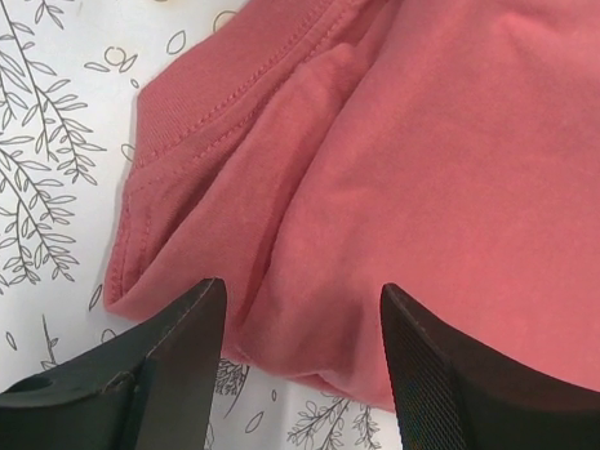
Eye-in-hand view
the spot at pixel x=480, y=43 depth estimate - 15.3 cm
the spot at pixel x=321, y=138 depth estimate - 15.9 cm
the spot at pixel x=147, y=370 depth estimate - 8.2 cm
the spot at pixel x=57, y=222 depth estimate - 15.3 cm
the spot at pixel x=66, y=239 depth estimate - 15.4 cm
